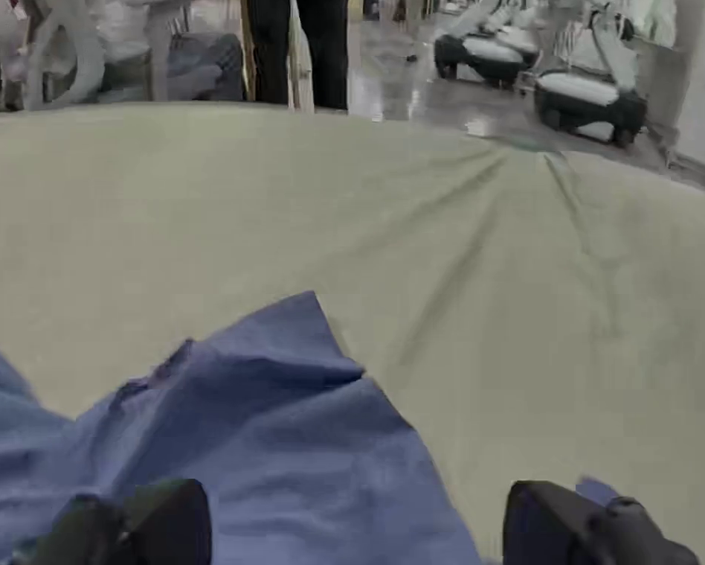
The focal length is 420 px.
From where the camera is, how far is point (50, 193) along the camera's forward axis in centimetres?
48.1

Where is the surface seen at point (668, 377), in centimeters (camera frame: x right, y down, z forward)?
(25.0, 7.4, 26.9)

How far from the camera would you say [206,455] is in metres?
0.21

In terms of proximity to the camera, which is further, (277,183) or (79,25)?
(79,25)

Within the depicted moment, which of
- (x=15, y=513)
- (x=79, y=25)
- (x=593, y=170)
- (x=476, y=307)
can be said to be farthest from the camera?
(x=79, y=25)

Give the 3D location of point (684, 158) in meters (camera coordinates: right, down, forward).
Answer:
(2.114, -0.809, 2.092)

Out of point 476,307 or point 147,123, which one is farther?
point 147,123

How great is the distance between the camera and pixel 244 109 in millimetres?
733

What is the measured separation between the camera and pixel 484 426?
0.24 metres

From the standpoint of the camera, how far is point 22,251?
0.37 meters

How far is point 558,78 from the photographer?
7.155ft

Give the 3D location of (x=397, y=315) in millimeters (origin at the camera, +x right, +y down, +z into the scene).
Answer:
(34, 25, 318)

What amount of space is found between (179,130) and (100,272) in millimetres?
388

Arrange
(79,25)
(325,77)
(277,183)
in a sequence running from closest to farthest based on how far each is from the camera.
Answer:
(277,183), (79,25), (325,77)

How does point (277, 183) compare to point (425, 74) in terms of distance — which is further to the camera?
point (425, 74)

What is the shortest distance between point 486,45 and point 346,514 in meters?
3.47

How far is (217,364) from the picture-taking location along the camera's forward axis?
0.759 ft

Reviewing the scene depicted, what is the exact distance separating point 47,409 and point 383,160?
18.53 inches

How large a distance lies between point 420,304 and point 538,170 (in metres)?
0.36

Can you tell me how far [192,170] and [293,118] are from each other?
0.771ft

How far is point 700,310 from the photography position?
331 mm

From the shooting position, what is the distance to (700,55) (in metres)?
1.77

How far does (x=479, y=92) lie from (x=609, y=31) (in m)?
1.11
